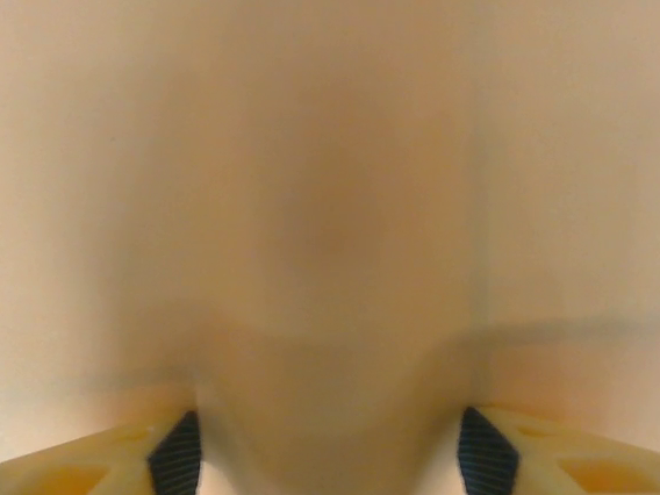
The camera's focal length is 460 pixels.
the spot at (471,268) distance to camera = 83 mm
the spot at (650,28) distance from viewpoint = 72 mm
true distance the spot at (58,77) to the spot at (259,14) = 35 mm
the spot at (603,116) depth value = 75 mm
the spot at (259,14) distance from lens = 72 mm
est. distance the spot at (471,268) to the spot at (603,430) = 45 mm
